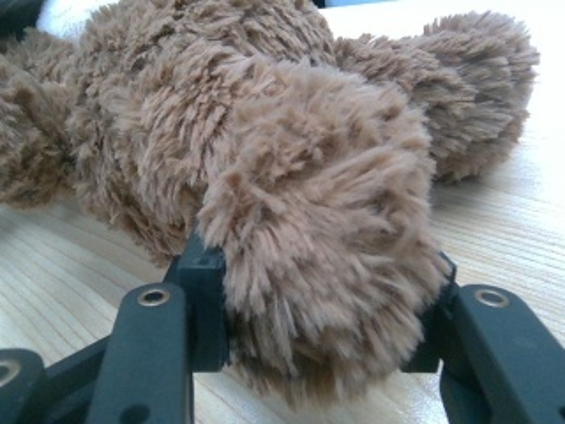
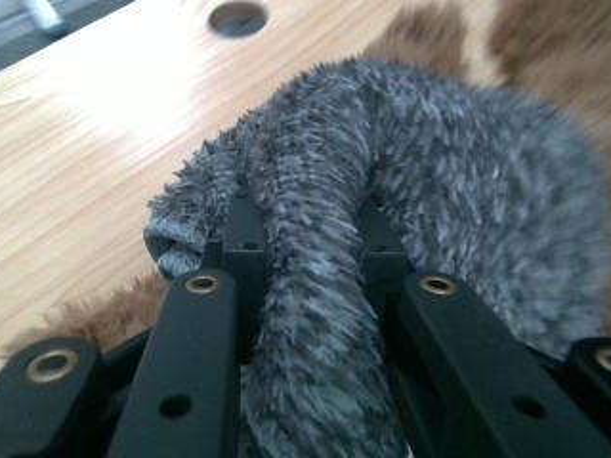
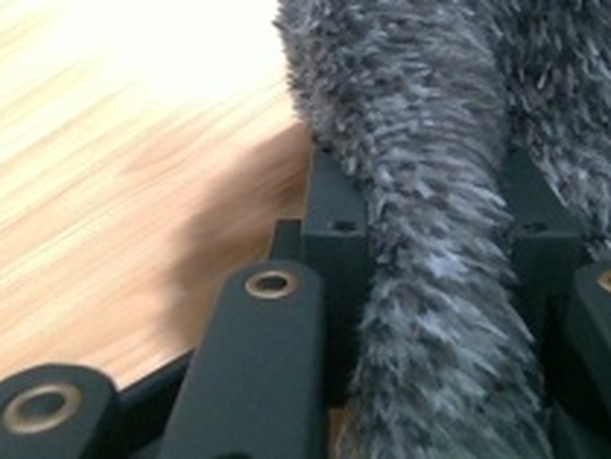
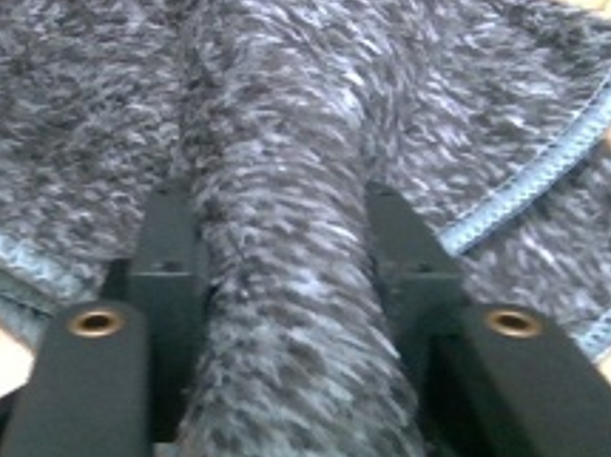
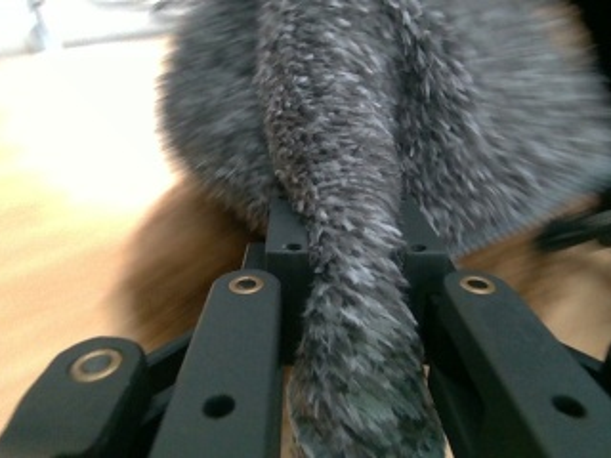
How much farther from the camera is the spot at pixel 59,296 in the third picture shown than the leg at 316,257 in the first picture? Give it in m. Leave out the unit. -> 0.191
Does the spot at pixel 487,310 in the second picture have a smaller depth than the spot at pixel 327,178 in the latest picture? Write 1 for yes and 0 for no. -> 1
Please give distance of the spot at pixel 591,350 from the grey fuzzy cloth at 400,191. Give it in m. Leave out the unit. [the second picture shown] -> 0.062
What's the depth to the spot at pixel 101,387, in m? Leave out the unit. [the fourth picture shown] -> 0.059
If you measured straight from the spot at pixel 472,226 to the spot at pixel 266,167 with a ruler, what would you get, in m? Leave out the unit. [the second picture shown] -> 0.063
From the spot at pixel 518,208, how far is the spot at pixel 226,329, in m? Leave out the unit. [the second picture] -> 0.099
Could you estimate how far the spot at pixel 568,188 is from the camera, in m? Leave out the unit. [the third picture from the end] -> 0.125
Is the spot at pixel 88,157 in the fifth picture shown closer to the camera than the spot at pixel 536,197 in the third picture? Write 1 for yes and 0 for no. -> 0
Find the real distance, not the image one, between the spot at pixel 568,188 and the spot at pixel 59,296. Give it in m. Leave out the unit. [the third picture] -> 0.205
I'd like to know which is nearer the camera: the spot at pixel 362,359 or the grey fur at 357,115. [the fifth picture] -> spot at pixel 362,359
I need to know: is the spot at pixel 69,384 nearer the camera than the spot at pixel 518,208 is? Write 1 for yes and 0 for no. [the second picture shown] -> 1
